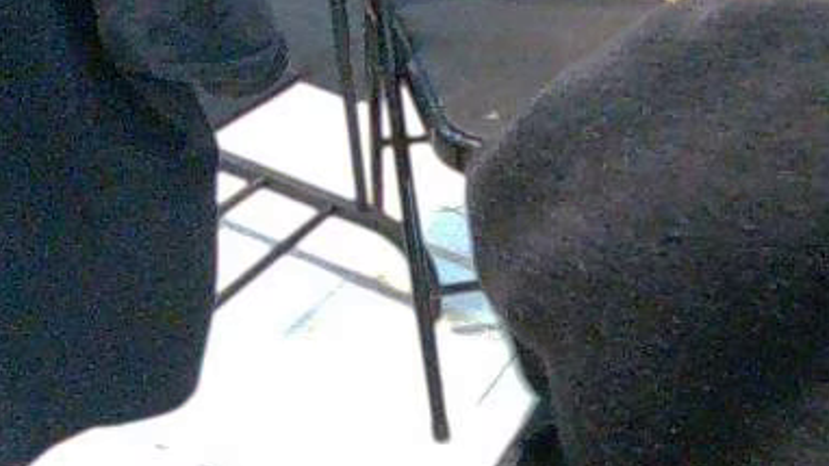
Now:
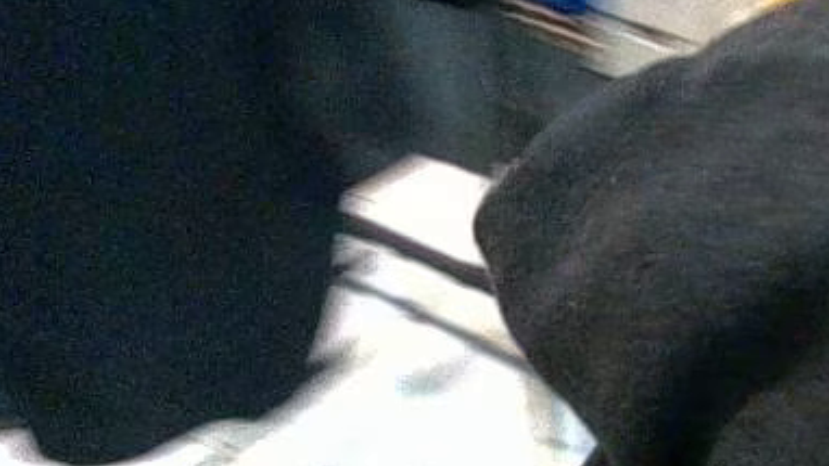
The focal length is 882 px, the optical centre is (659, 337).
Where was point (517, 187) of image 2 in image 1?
on the gripper
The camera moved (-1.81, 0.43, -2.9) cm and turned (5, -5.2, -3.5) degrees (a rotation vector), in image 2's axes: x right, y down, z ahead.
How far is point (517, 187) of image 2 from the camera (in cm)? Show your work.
Match in image 1: it moves with the camera, so can't triangulate
Depth ≈ 9.2 cm
